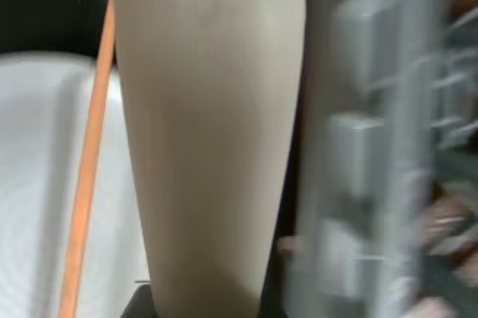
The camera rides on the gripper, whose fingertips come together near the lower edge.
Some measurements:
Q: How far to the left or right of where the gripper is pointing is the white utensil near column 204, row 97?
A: 0.002 metres to the right.
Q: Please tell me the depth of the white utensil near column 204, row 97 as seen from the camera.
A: The white utensil near column 204, row 97 sits about 0.061 metres away.
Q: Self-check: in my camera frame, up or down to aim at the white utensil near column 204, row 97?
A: Go up to aim at the white utensil near column 204, row 97.
